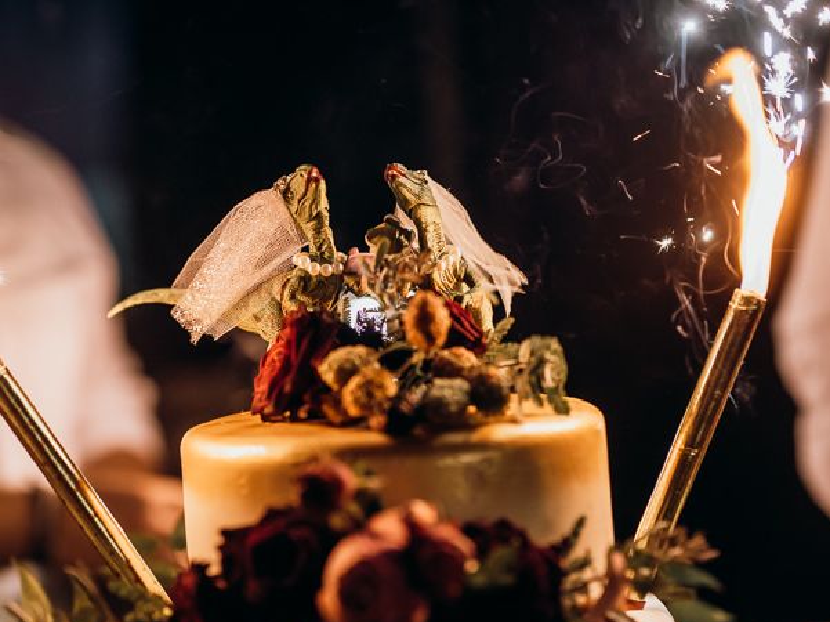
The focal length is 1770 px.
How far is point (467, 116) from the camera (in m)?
0.90
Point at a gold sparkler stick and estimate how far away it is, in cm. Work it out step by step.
Location: (738, 310)
Opposite edges: (659, 546), (750, 57)
Apparent span = sqrt((750 - 659)**2 + (546 - 57)**2) = 497 px
Actual span ~ 20.9 cm
Distance from the camera = focal length * actual span / apparent span = 1770 * 20.9 / 497 = 74.4 cm
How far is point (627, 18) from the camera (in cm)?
88.3
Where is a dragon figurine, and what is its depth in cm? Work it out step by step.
Location: (278, 284)
Opposite edges: (109, 314), (330, 228)
Apparent span = sqrt((330 - 109)**2 + (314 - 228)**2) = 237 px
Actual span ~ 9.9 cm
Distance from the camera = focal length * actual span / apparent span = 1770 * 9.9 / 237 = 73.9 cm
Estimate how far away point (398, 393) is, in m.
0.69
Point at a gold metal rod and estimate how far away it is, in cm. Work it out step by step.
Location: (703, 413)
Opposite edges: (640, 541), (753, 295)
Apparent span = sqrt((753 - 640)**2 + (541 - 295)**2) = 271 px
Actual span ~ 11.3 cm
Distance from the camera = focal length * actual span / apparent span = 1770 * 11.3 / 271 = 73.8 cm
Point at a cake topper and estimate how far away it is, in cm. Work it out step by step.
Location: (368, 313)
Opposite edges: (189, 259), (566, 371)
Apparent span = sqrt((566 - 189)**2 + (371 - 259)**2) = 393 px
Actual span ~ 16.3 cm
Distance from the camera = focal length * actual span / apparent span = 1770 * 16.3 / 393 = 73.4 cm
